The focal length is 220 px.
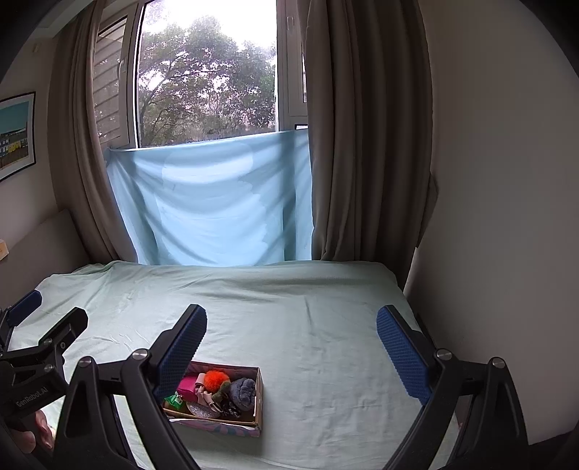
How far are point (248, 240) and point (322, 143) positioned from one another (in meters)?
0.629

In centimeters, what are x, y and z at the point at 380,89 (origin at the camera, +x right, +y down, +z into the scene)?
(35.3, -60.4, 65.0)

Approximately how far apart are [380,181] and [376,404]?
802mm

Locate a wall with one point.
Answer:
(499, 216)

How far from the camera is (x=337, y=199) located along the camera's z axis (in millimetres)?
842

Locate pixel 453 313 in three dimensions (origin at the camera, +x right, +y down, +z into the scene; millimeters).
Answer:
(605, 254, 630)

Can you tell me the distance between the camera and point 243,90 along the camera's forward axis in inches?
35.18

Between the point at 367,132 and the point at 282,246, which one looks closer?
the point at 367,132

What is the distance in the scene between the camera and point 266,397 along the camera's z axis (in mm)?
481

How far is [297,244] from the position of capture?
3.862 feet

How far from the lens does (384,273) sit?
873 millimetres

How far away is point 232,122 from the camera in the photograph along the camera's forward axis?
3.153 feet

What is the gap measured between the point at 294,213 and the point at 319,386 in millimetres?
811

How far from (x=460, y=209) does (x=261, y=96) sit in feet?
3.281

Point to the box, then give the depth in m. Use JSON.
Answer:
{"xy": [258, 389], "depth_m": 0.440}

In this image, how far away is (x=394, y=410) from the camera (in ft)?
1.322

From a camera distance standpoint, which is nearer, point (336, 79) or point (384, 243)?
point (336, 79)

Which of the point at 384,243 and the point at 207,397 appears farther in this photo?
the point at 384,243

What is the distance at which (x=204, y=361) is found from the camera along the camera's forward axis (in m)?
0.571
